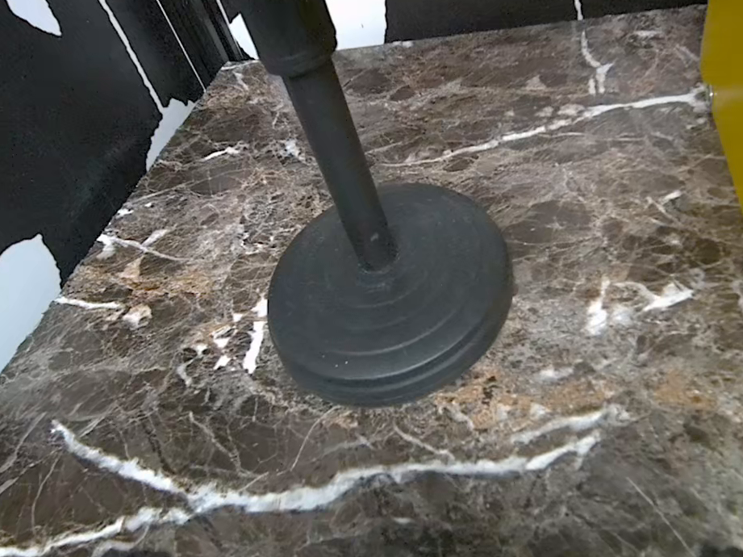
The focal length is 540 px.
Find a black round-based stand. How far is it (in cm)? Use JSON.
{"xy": [375, 335], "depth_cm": 20.8}
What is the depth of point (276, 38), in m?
0.154
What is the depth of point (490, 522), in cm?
17.2
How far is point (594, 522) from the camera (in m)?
0.166
